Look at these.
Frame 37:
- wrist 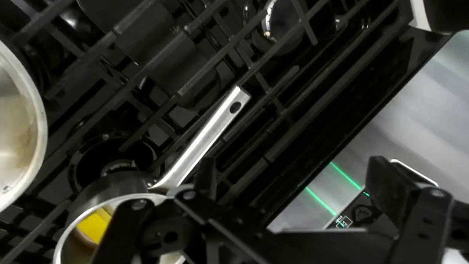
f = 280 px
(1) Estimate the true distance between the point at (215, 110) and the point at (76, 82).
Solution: 16.9 centimetres
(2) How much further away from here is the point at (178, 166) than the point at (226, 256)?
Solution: 20.8 centimetres
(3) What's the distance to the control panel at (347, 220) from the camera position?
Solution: 36.8 centimetres
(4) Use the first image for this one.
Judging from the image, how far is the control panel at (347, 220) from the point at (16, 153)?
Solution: 36.4 centimetres
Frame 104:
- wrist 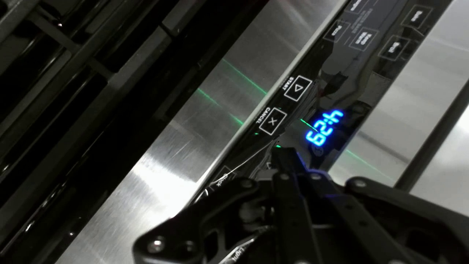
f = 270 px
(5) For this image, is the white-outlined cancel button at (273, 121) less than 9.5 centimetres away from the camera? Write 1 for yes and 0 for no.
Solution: 0
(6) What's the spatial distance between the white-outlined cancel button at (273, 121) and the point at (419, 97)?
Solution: 9.0 centimetres
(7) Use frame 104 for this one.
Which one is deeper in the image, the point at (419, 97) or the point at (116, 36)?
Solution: The point at (116, 36)
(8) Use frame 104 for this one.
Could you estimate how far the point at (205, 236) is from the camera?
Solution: 9.5 centimetres
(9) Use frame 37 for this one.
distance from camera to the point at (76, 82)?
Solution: 32.5 centimetres
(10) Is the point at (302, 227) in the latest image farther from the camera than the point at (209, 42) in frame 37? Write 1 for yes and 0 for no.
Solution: 0
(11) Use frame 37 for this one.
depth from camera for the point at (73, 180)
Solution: 38.8 centimetres
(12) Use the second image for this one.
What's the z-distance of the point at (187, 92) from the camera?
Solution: 32.6 centimetres
